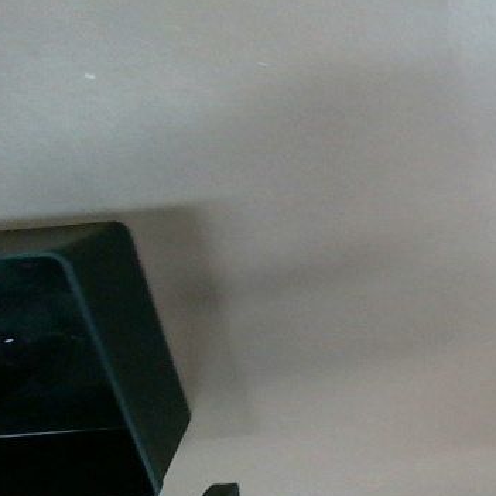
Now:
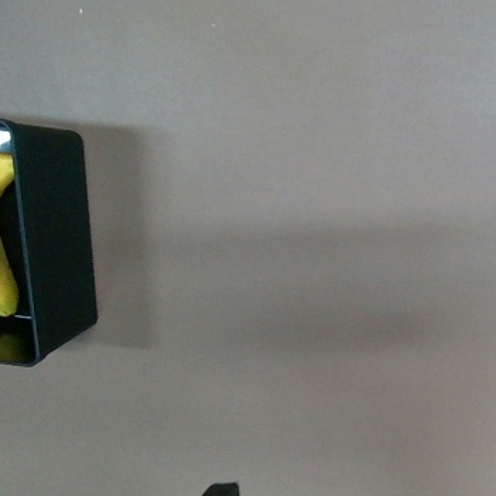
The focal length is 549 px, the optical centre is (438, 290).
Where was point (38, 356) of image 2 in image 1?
[156, 488]
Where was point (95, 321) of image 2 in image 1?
[189, 421]
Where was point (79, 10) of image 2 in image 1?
[89, 75]
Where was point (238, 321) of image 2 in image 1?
[348, 389]
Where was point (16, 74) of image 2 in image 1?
[29, 166]
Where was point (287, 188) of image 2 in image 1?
[384, 241]
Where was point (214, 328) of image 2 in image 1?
[322, 400]
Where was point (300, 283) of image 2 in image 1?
[414, 339]
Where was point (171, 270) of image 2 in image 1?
[263, 350]
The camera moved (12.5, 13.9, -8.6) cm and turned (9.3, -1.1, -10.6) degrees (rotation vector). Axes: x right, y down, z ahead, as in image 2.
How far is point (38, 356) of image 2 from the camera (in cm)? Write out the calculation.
In image 1: (156, 488)
Lens distortion: too large to triangulate
Estimated depth ≈ 55.1 cm
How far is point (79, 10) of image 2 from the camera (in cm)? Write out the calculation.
In image 1: (89, 75)
Lens distortion: too large to triangulate
Estimated depth ≈ 55.9 cm
